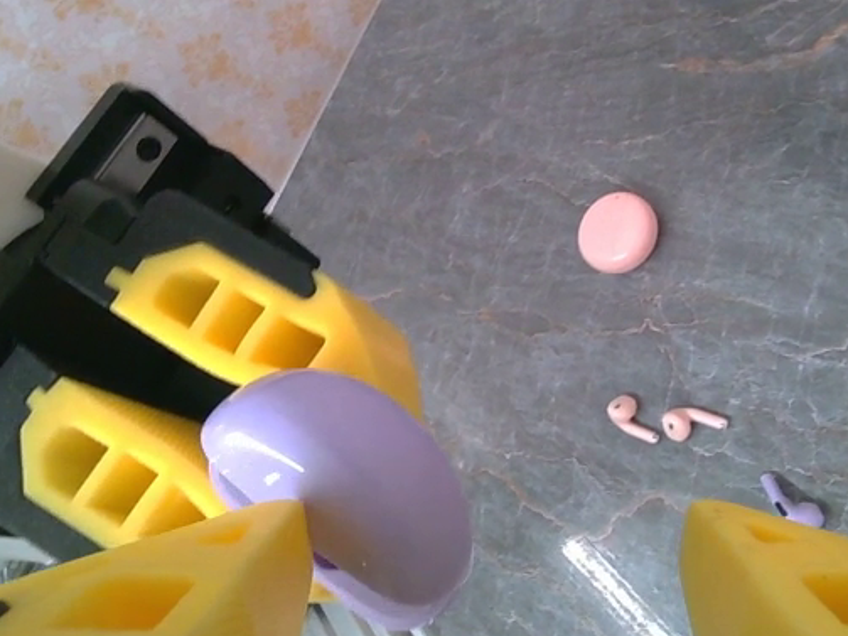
The gap between the jaw tips and the pale pink earbud @ [631, 419] is about 11.3 inches.
